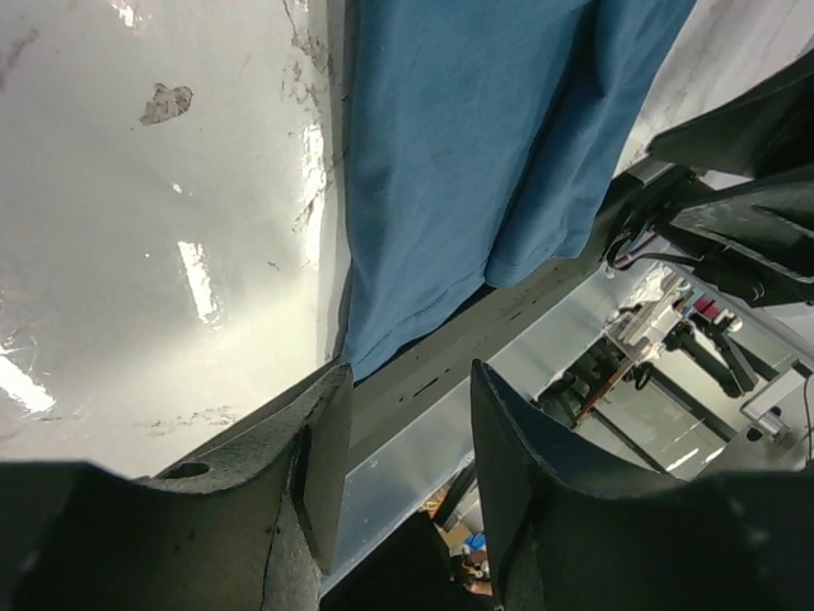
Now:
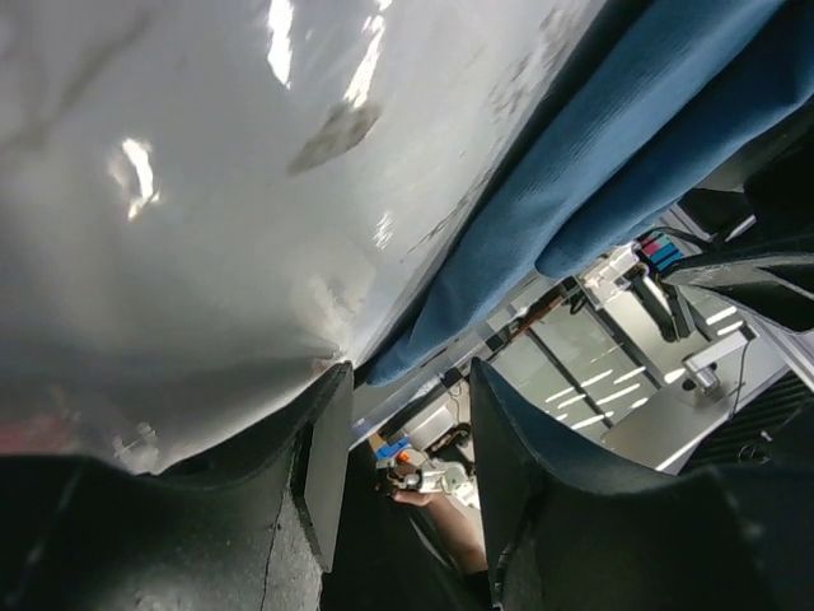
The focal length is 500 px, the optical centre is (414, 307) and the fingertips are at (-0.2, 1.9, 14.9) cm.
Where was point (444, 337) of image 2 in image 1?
[375, 314]
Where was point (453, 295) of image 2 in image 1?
[360, 270]
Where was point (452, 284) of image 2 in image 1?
[359, 260]
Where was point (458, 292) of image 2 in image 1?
[362, 266]
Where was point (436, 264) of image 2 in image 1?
[342, 242]
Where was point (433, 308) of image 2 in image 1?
[358, 288]
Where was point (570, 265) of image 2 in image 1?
[510, 271]
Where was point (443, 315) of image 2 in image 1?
[364, 291]
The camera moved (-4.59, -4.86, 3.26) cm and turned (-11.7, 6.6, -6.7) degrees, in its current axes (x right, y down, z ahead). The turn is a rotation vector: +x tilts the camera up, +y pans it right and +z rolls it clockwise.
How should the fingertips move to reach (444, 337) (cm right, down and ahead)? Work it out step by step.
Same point in image 1: (375, 314)
Lens distortion: small
With the camera's turn undone = (375, 314) rotated by (11.7, -6.6, 6.7) degrees = (320, 202)
Disparity in y = 202 − 337 = -135 px
Pixels from centre = 202 − 307 = -105 px
Depth = (focal length × move down − pixels from centre × move ahead) / disparity = (500 × (-4.86) − (-105) × 3.26) / (-135) = (-2430 − (-342.3)) / (-135) = -2087.7 / (-135) = 15.5 cm
Right of the camera = (x − centre x) × depth / focal length = (444 − 414) × 15.5 / 500 = 0.9 cm
Down from the camera = (y − centre y) × depth / focal length = (337 − 307) × 15.5 / 500 = 0.9 cm
Offset = (right, down, depth) − fingertips = (0.9, 0.9, 15.5) − (-0.2, 1.9, 14.9) = (1.1, -1.0, 0.6) cm
Is that point where the fingertips would close? maybe
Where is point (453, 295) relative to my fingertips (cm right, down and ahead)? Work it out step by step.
Same point in image 1: (360, 270)
Lens distortion: small
With the camera's turn undone = (360, 270) rotated by (11.7, -6.6, 6.7) degrees = (309, 153)
Disparity in x = 309 − 453 = -144 px
Pixels from centre = 309 − 414 = -105 px
Depth = (focal length × move right − pixels from centre × move ahead) / disparity = (500 × (-4.59) − (-105) × 3.26) / (-144) = (-2295 − (-342.3)) / (-144) = -1952.7 / (-144) = 13.6 cm
Right of the camera = (x − centre x) × depth / focal length = (453 − 414) × 13.6 / 500 = 1.1 cm
Down from the camera = (y − centre y) × depth / focal length = (295 − 307) × 13.6 / 500 = -0.3 cm
Offset = (right, down, depth) − fingertips = (1.1, -0.3, 13.6) − (-0.2, 1.9, 14.9) = (1.3, -2.2, -1.3) cm
Is that point where the fingertips would close? no
